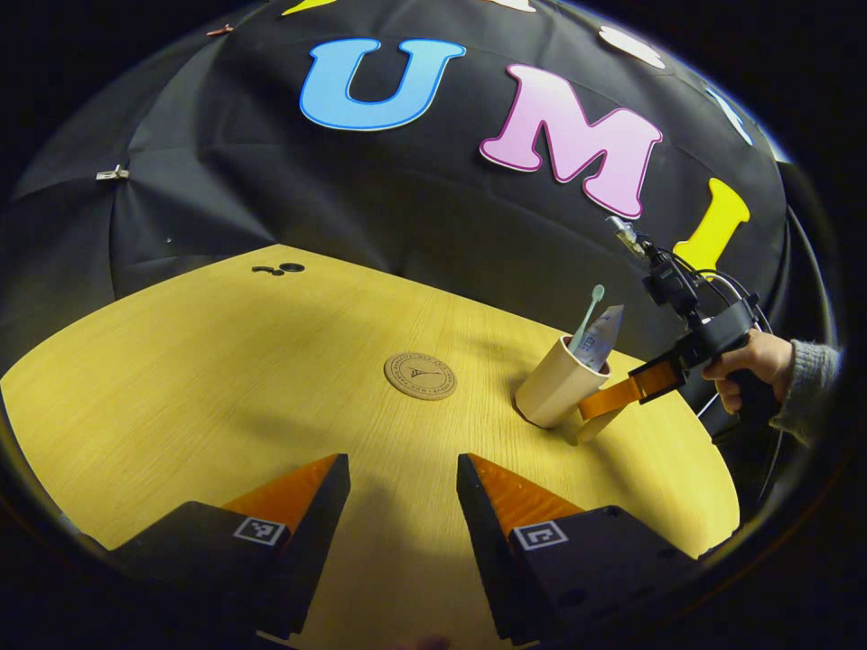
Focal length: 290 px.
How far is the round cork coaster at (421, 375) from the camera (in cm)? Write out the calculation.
True size ≈ 8.9 cm
Edges: (384, 367), (456, 385)
Size in pixels = √((456 − 384)² + (385 − 367)²) = 74 px
Depth = focal length × true size / size in pixels = 290 × 8.9 / 74 = 34.9 cm
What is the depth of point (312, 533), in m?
0.072
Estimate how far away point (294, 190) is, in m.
0.551
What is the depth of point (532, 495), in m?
0.095
